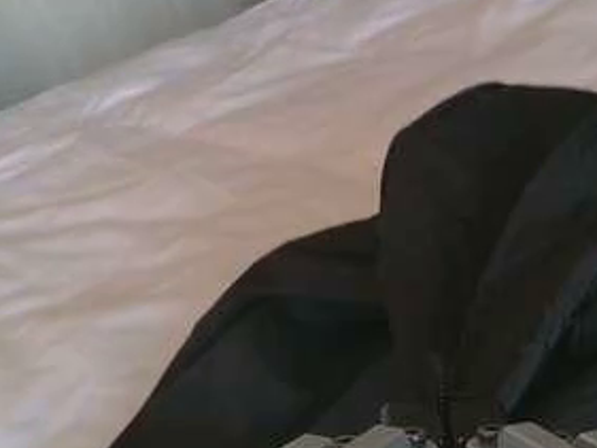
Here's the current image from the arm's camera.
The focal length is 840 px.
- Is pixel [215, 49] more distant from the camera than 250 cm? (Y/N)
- N
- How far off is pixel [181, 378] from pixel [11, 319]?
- Approximately 30.2 cm.
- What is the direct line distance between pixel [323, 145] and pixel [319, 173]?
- Estimated: 6.6 cm.
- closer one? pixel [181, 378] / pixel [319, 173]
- That's pixel [181, 378].
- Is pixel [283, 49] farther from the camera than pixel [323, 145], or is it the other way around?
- Pixel [283, 49] is farther.
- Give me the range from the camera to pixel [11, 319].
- Its depth is about 74.9 cm.
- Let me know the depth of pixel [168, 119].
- 116.4 cm or so.
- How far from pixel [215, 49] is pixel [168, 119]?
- Straight line: 35.7 cm.
